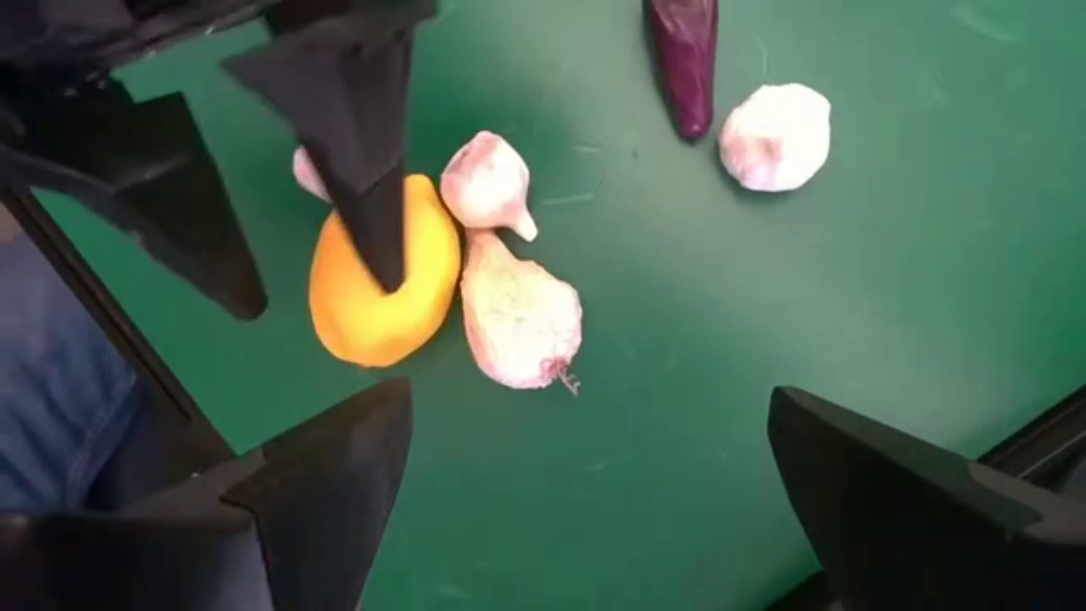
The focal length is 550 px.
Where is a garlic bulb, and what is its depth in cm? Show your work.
Location: (774, 134)
Edge pixels: (720, 137), (828, 137)
Span in the image = 828 − 720 = 108 px
Real span ≈ 3.4 cm
Distance from the camera = focal length × real span / span in the image = 550 × 3.4 / 108 = 17.3 cm
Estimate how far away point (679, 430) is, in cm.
20.9
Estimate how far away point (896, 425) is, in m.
0.20
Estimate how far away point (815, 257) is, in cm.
19.7
